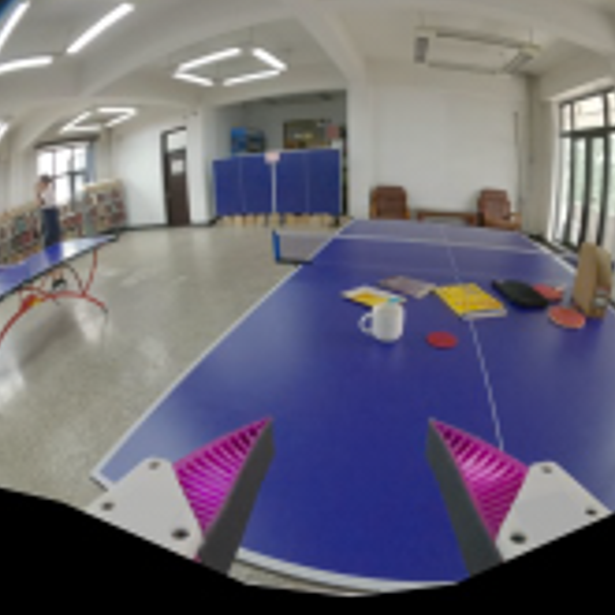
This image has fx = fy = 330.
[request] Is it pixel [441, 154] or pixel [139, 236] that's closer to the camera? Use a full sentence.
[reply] Looking at pixel [441, 154] and pixel [139, 236], the camera sits closer to pixel [441, 154].
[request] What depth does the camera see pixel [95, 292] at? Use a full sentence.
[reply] Along the camera's viewing axis, pixel [95, 292] is 3.9 m out.
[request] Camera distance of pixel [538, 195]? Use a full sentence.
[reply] From the viewpoint of this photo, pixel [538, 195] is 5.2 m away.
